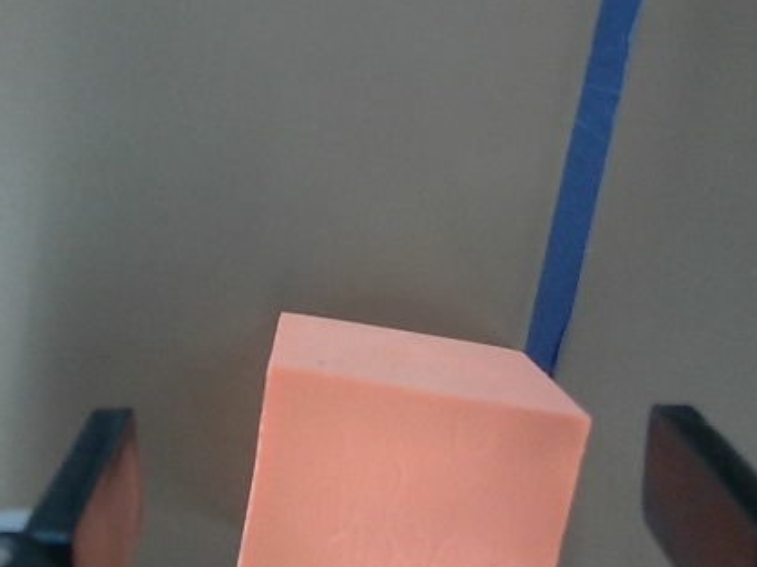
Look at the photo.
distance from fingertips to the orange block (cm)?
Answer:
0.7 centimetres
